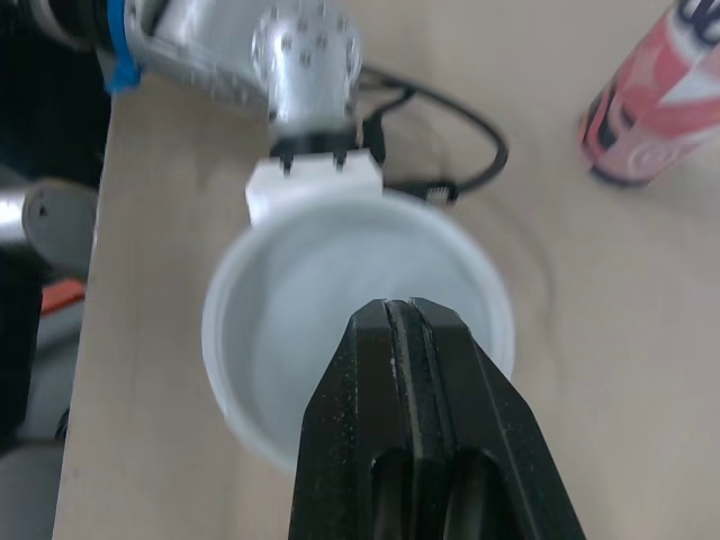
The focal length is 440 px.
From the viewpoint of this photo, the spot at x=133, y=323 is 0.230 metres away.
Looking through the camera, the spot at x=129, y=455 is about 0.211 metres away.
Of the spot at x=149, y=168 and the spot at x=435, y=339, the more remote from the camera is the spot at x=149, y=168.
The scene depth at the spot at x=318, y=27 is 0.207 metres.
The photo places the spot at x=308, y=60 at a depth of 0.206 metres.
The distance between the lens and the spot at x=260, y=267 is 0.104 metres.
